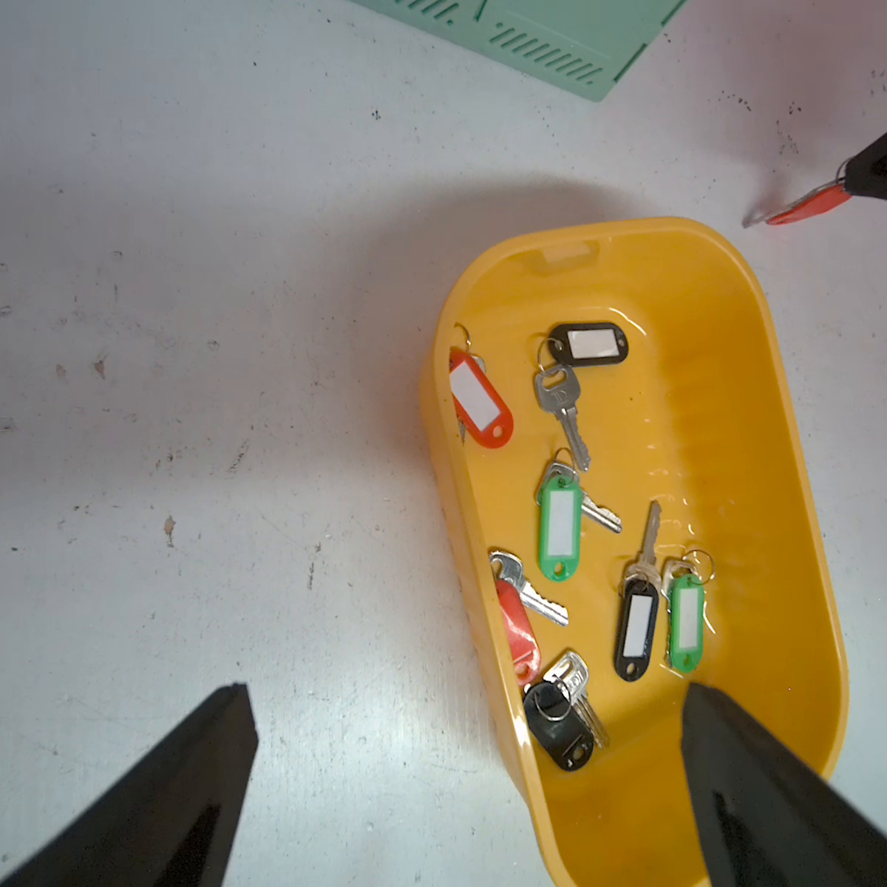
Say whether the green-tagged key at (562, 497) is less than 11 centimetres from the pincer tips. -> No
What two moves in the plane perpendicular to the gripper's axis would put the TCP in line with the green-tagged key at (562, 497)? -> Right by 4.9 centimetres; down by 4.8 centimetres
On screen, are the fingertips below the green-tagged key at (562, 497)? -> Yes
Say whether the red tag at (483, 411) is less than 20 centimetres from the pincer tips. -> Yes
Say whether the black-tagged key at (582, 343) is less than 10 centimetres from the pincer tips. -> No
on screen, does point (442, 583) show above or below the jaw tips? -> Above
